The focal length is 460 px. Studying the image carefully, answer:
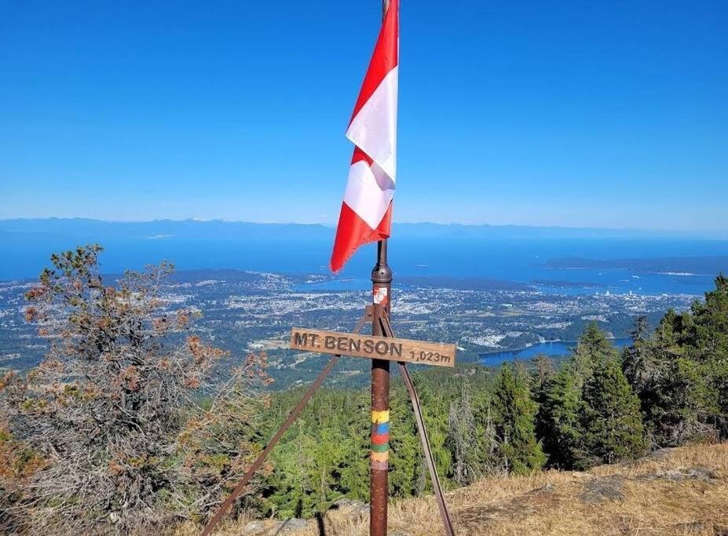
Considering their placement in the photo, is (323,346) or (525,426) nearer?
(323,346)

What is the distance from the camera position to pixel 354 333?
13.1 ft

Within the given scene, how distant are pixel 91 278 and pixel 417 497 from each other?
7807 mm

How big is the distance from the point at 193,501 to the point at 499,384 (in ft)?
73.1

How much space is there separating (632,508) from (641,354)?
22.6 meters

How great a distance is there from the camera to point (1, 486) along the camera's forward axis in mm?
8617

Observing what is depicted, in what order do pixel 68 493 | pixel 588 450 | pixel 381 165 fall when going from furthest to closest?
pixel 588 450, pixel 68 493, pixel 381 165

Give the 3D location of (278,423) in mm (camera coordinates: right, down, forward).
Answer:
(-5489, 9970, 29281)

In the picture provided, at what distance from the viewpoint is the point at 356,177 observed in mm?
3834

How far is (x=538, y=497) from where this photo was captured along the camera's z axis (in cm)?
690

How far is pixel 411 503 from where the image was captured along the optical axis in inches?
302

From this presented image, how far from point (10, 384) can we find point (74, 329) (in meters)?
1.51

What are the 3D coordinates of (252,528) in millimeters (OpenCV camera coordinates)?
(-1808, 4226, 7402)

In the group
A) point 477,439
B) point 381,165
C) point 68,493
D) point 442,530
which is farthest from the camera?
point 477,439

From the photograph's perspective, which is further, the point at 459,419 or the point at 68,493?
the point at 459,419

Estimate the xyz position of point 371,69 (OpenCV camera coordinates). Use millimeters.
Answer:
(65, -1637, 3764)

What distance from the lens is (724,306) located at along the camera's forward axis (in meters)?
23.5

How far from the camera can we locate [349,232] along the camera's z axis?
12.6 ft

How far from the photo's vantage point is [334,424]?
36688mm

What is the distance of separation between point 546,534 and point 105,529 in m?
7.66

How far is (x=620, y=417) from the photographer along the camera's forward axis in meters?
21.1

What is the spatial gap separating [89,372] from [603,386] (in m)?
20.9

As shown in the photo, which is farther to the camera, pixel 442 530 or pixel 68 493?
pixel 68 493
